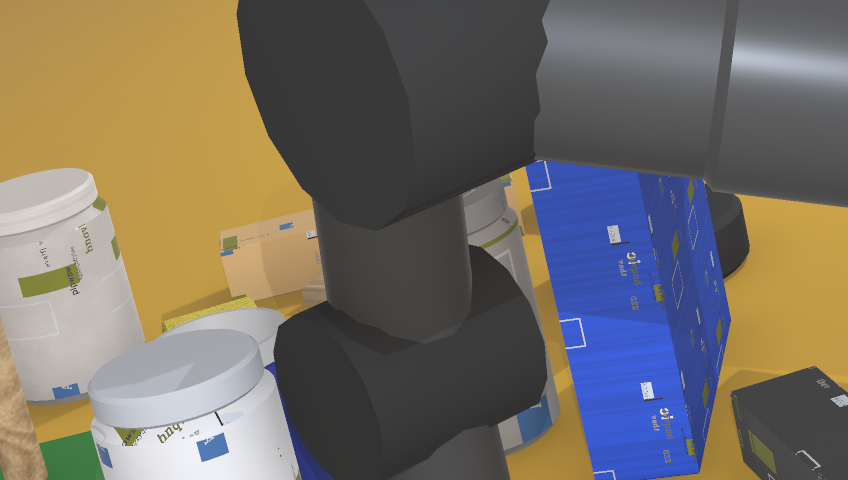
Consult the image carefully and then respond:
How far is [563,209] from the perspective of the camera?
1.13 metres

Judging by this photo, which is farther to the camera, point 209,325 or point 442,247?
point 209,325

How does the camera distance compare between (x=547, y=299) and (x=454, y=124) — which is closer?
(x=454, y=124)

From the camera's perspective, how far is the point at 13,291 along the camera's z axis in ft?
4.69

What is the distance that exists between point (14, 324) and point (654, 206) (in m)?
0.46

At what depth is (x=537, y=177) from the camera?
112.5cm

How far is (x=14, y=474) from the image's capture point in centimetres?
129.8

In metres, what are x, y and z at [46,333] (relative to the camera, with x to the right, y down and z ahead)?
(-0.225, 0.056, 1.436)

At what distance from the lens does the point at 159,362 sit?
3.522ft

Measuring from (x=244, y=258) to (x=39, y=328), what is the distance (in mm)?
164

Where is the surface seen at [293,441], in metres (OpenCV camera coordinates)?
(-0.061, 0.095, 1.131)

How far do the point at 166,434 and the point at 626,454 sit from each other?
9.71 inches

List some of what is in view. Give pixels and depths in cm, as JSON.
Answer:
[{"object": "jar", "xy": [62, 284], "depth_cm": 142.9}]

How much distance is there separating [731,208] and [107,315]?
0.38 m

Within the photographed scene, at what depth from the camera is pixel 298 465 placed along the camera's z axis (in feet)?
3.73

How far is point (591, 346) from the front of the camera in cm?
115.0

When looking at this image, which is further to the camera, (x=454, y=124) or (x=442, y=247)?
(x=442, y=247)

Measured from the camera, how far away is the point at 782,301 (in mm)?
1350
